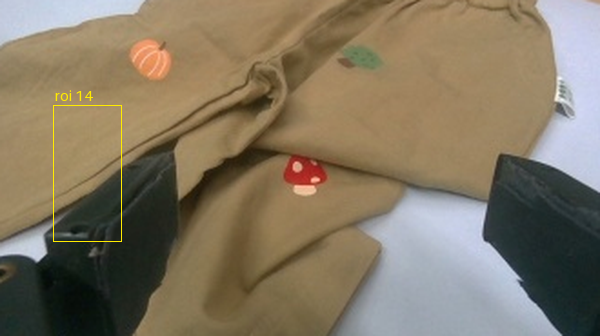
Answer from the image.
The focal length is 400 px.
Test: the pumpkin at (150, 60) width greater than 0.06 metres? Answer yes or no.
No.
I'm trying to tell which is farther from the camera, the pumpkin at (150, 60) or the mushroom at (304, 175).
The pumpkin.
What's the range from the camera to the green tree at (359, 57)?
0.269 metres.
